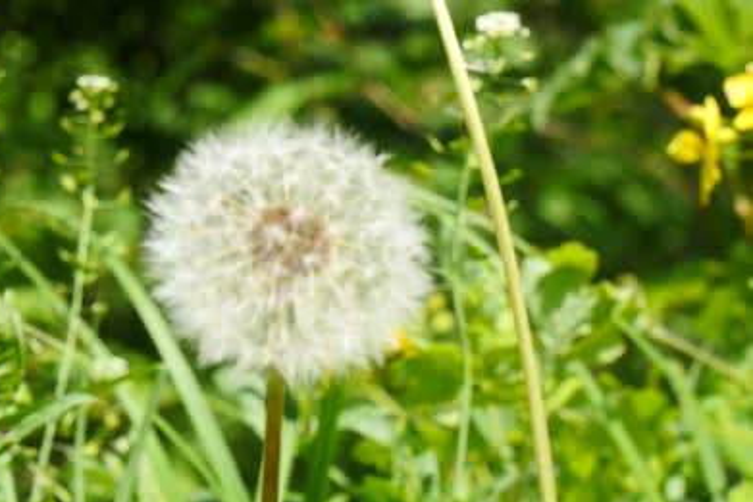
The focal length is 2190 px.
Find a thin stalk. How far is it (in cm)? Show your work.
Location: (461, 339)
Edges: (461, 497), (465, 166)
Size in pixels = sqrt((465 - 461)**2 + (497 - 166)**2) = 331 px
True size ~ 6.6 cm
Distance = focal length * true size / size in pixels = 2190 * 6.6 / 331 = 43.7 cm
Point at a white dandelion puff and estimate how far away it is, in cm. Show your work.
Location: (285, 251)
Edges: (151, 200), (420, 299)
Size in pixels = sqrt((420 - 151)**2 + (299 - 200)**2) = 287 px
True size ~ 5.3 cm
Distance = focal length * true size / size in pixels = 2190 * 5.3 / 287 = 40.4 cm
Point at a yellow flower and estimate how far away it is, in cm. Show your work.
Location: (703, 145)
Edges: (701, 202), (707, 97)
Size in pixels = sqrt((707 - 701)**2 + (202 - 97)**2) = 105 px
True size ~ 2.4 cm
Distance = focal length * true size / size in pixels = 2190 * 2.4 / 105 = 50.1 cm
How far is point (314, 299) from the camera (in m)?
0.40
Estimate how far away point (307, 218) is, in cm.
40.5
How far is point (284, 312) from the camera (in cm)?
39.5
